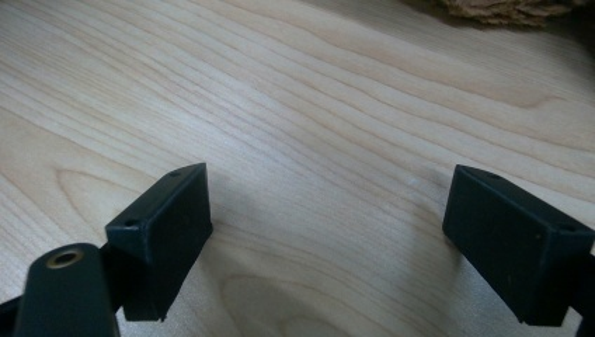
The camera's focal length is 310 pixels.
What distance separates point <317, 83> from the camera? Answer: Approx. 13.4cm
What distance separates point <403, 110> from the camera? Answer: Approx. 12.7cm
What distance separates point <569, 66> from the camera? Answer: Approx. 13.6cm
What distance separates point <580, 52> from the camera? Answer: Approx. 13.9cm
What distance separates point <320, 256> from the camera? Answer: Approx. 10.2cm
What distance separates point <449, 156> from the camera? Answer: Approx. 11.7cm
